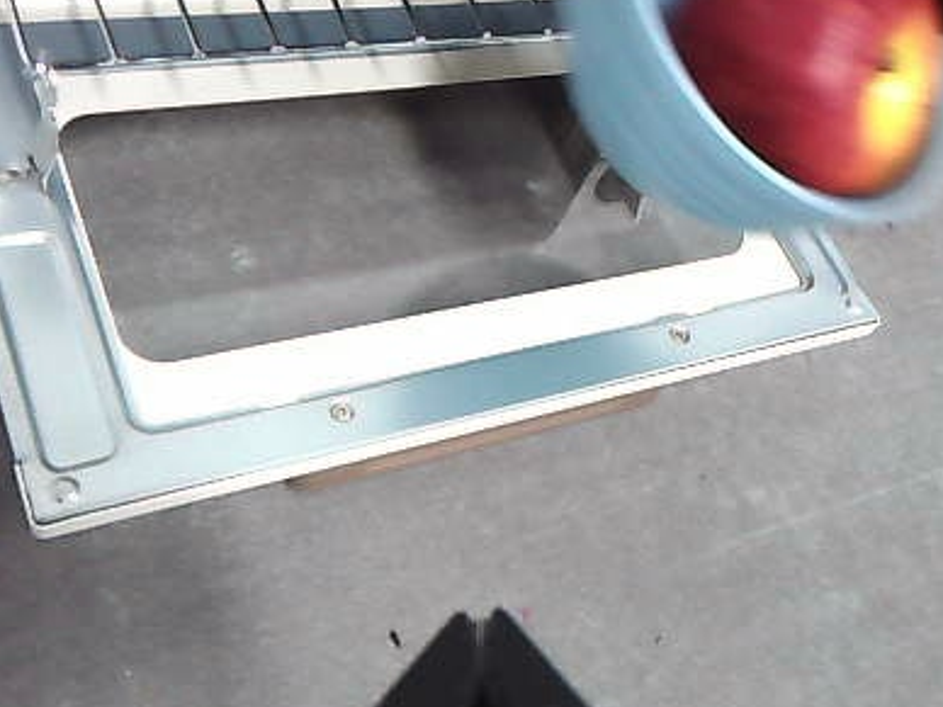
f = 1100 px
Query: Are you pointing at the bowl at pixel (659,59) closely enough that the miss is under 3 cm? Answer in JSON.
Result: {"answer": false}
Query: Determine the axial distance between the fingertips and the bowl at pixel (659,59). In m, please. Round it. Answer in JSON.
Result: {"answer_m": 0.17}
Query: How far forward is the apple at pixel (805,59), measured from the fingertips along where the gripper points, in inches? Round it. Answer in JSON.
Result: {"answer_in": 7}
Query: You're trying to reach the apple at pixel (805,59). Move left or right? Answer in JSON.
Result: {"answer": "right"}
